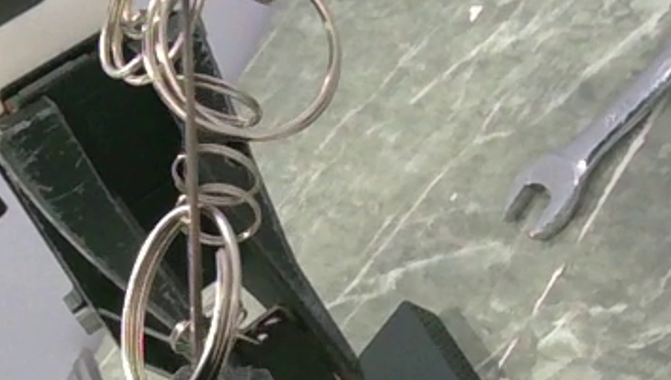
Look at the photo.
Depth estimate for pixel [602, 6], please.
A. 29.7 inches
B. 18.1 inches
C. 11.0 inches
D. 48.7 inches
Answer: B.
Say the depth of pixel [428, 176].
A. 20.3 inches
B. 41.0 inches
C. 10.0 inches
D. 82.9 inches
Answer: A.
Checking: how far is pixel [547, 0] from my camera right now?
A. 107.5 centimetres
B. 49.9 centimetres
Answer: B.
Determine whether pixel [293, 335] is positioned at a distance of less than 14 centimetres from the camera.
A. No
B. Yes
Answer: A.
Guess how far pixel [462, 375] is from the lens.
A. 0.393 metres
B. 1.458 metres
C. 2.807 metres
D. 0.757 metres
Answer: A.
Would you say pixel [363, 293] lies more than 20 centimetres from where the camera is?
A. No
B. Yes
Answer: B.
